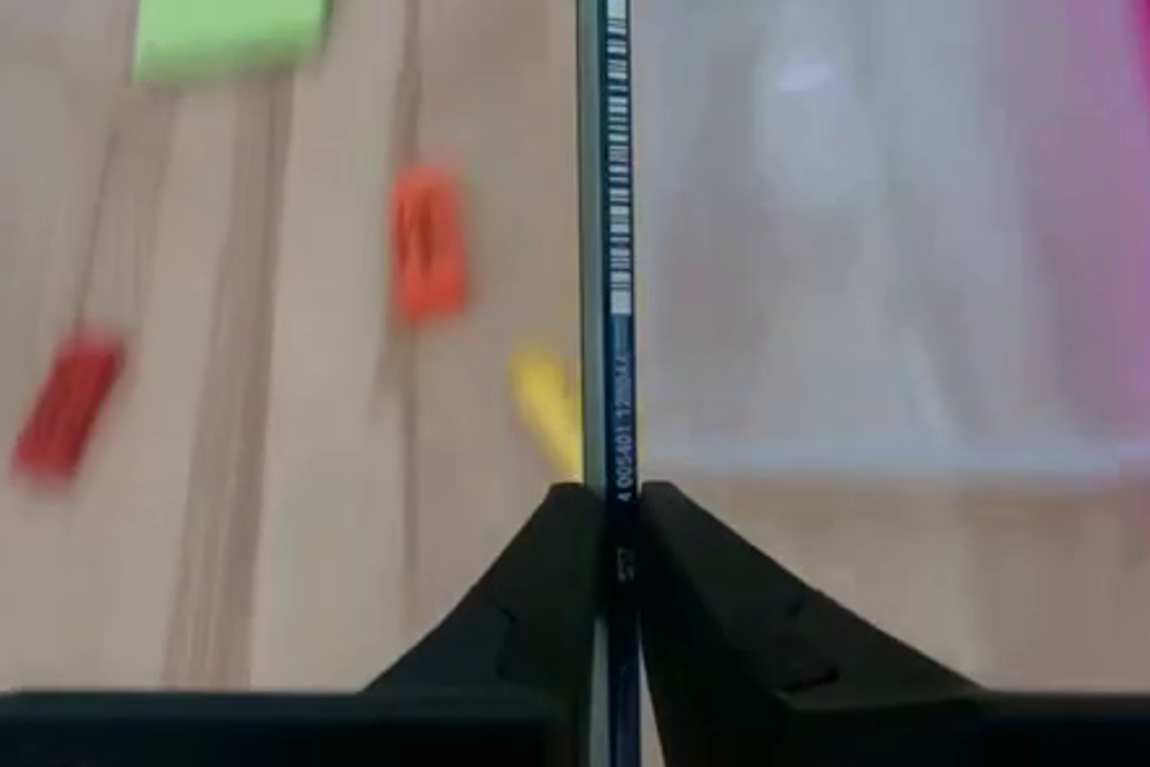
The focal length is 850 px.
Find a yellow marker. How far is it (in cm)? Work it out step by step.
Pixel: (541, 376)
Opposite edges: (544, 349), (549, 456)
Size in pixels = √((549 − 544)² + (456 − 349)²) = 107 px
Real size ≈ 3.2 cm
Distance = focal length × real size ÷ size in pixels = 850 × 3.2 ÷ 107 = 25.4 cm
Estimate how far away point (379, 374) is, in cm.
25.6
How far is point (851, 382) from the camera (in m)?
0.224
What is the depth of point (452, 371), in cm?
25.2
